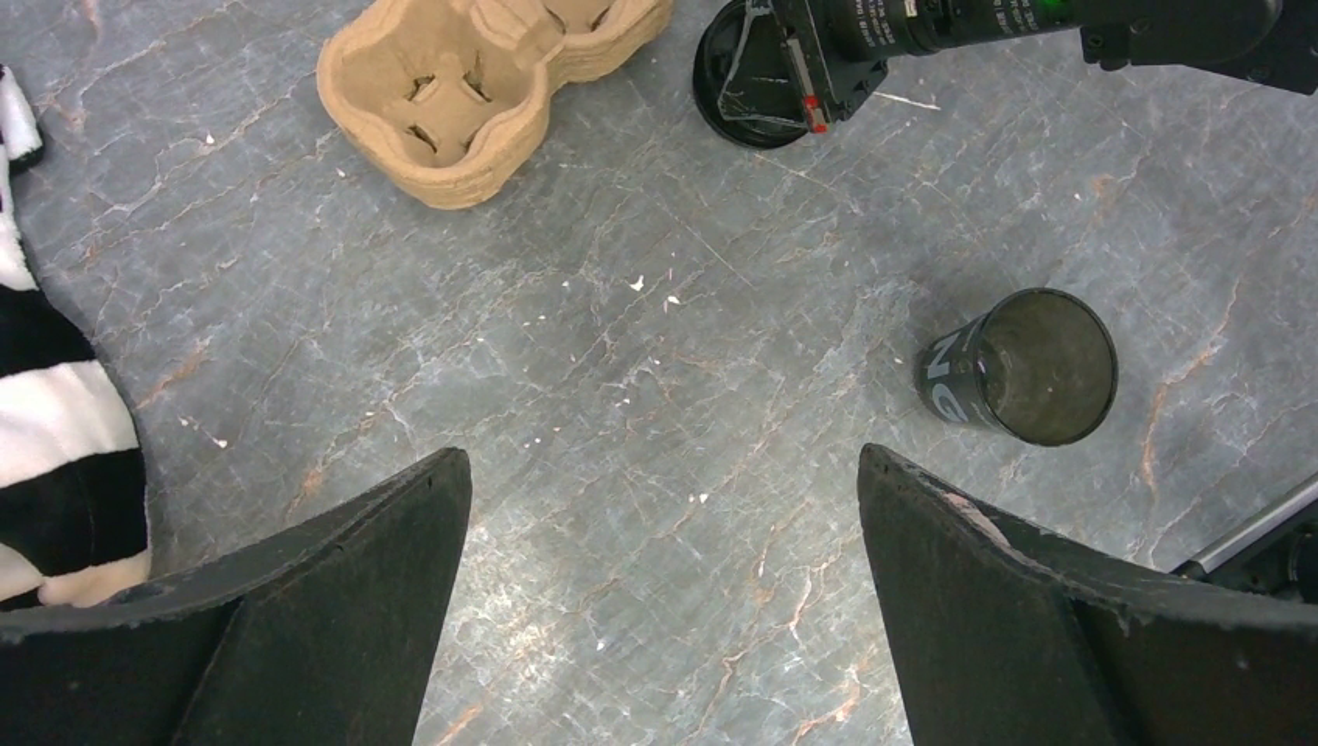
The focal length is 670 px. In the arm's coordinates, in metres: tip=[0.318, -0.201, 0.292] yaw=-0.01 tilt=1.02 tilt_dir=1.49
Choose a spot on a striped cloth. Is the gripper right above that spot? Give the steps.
Striped cloth: pixel (75, 535)
Where the gripper would land: (611, 463)
Error right in the picture: about -0.276 m
Error up in the picture: about -0.037 m
Picture right, in the arm's axes = (cos(yaw), sin(yaw)) = (cos(-0.01), sin(-0.01)) = (1.000, -0.010)
Picture up, in the arm's axes = (-sin(yaw), cos(yaw)) = (0.010, 1.000)
Move = error right * picture right + error up * picture up = -0.276 * (1.000, -0.010) + (-0.037) * (0.010, 1.000) = (-0.276, -0.034) m
New position = tip + move = (0.318, -0.201) + (-0.276, -0.034) = (0.042, -0.235) m
Length of the move = sqrt((-0.276)^2 + (-0.034)^2) = 0.278 m
Lined up (within 0.02 m)? 0.278 >= 0.02, so no
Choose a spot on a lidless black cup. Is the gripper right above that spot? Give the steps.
Lidless black cup: pixel (1018, 373)
Where the gripper would land: (611, 463)
Error right in the picture: about 0.262 m
Error up in the picture: about 0.057 m
Picture right, in the arm's axes = (cos(yaw), sin(yaw)) = (cos(-0.01), sin(-0.01)) = (1.000, -0.010)
Picture up, in the arm's axes = (-sin(yaw), cos(yaw)) = (0.010, 1.000)
Move = error right * picture right + error up * picture up = 0.262 * (1.000, -0.010) + 0.057 * (0.010, 1.000) = (0.263, 0.054) m
New position = tip + move = (0.318, -0.201) + (0.263, 0.054) = (0.581, -0.147) m
Length of the move = sqrt(0.263^2 + 0.054^2) = 0.268 m
Lined up (within 0.02 m)? 0.268 >= 0.02, so no
